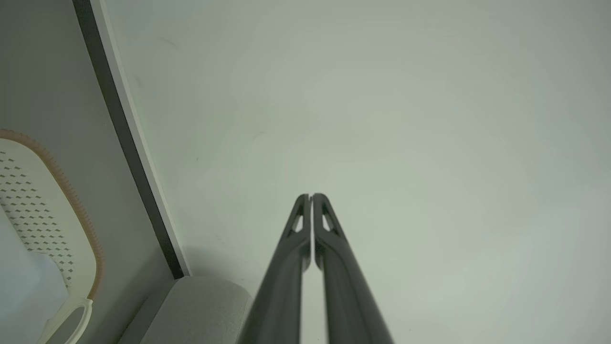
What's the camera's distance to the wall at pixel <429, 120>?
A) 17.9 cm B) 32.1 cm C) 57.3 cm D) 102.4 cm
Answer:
C
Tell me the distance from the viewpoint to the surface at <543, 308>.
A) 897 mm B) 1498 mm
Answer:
A
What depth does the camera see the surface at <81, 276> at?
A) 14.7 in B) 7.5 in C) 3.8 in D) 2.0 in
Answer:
A
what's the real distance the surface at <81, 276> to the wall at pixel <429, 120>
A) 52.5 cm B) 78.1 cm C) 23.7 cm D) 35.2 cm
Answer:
B
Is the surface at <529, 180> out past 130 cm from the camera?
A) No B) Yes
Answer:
A
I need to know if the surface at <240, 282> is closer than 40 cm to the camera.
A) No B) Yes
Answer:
A
